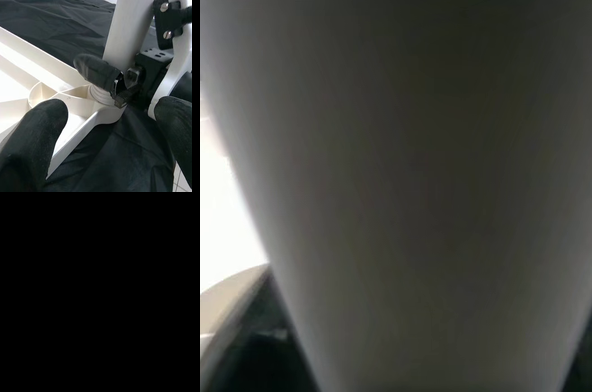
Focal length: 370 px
Operator: Estimate the distance that separates the spot at (367, 4) and the leg at (419, 176). I need it in inches.
Robot: about 0.9 inches
Operator: From where this photo was taken, how far away is the spot at (367, 4)? I need it in inches.
Robot: about 1.6 inches
Operator: Does the leg at (419, 176) lie beyond 1 inch of the camera? Reply YES or NO.
Robot: YES
Operator: How far into the scene is the spot at (453, 53), counting from the camera? I need it in inches.
Robot: about 1.6 inches
Operator: Guess how far the spot at (407, 148) is from the lens. I need it in inches.
Robot: about 1.9 inches
Operator: Please estimate how far the spot at (356, 175) lies from the spot at (554, 178). I need it in inches.
Robot: about 1.1 inches
Operator: Work out how far the spot at (453, 53) is from the spot at (524, 172). I need it in inches.
Robot: about 0.7 inches
